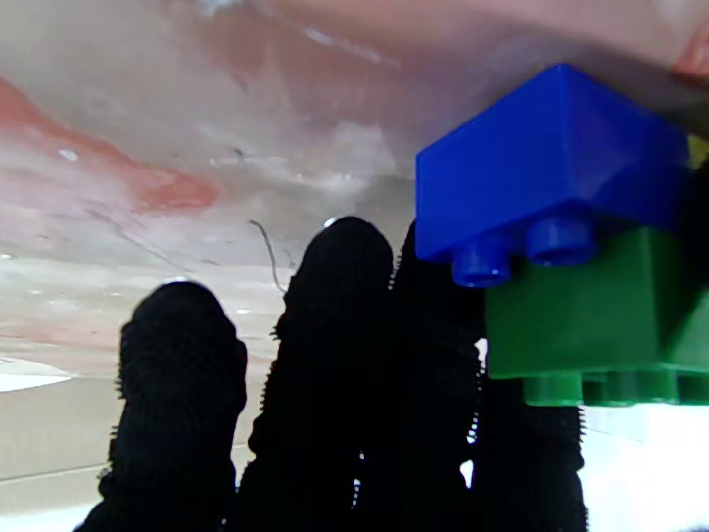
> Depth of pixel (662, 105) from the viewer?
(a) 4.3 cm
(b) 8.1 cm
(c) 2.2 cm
b
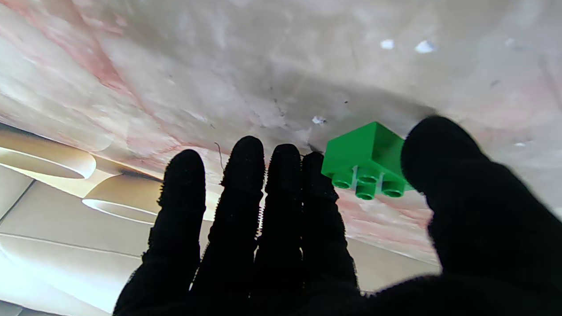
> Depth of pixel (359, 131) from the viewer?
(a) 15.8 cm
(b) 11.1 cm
b
